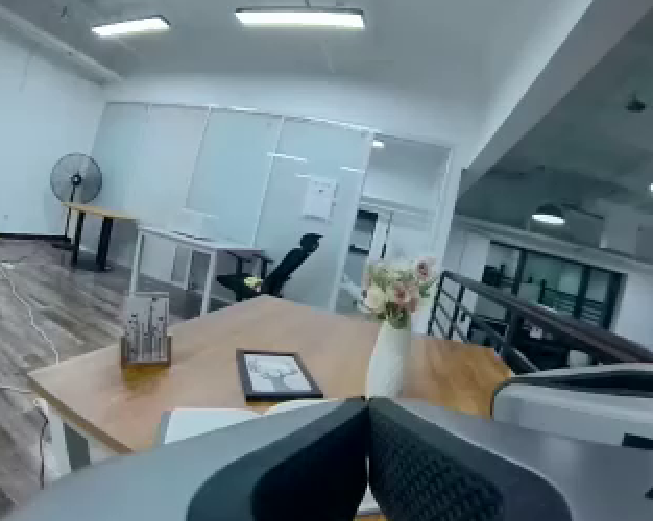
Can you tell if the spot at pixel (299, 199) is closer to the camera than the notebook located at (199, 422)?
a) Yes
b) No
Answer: b)
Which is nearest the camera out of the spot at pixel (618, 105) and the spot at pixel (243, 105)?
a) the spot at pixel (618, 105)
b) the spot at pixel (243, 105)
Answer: a)
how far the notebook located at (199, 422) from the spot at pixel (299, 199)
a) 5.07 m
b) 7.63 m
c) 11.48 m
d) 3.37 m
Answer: d)
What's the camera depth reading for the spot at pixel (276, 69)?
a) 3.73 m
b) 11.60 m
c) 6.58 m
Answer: a)
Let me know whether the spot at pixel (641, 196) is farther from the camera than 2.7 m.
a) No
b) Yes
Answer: b)
